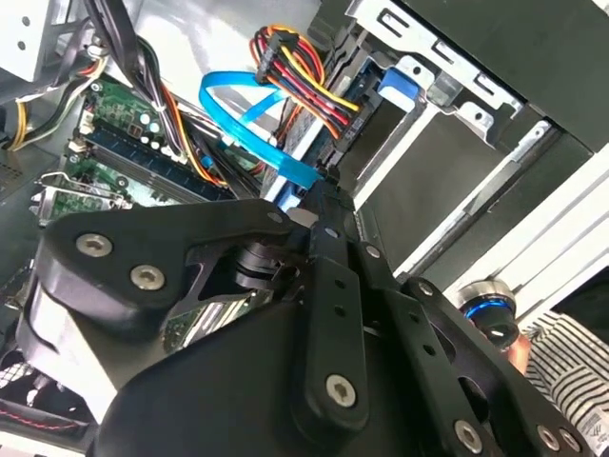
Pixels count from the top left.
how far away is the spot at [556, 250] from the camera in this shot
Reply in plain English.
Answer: The camera is separated from the spot at [556, 250] by 0.403 meters.
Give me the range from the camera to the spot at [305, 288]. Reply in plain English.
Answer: The distance between the camera and the spot at [305, 288] comes out to 0.090 meters.
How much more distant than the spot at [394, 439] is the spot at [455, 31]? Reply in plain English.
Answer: Measured from the camera, the spot at [455, 31] sits behind the spot at [394, 439] by 0.067 meters.
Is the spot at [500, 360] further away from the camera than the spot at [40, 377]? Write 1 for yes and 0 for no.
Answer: 0
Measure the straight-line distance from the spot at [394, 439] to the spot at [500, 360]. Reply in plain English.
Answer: From the spot at [394, 439] to the spot at [500, 360] it is 0.046 meters.
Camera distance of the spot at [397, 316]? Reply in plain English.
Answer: The camera sees the spot at [397, 316] at a depth of 0.091 meters.
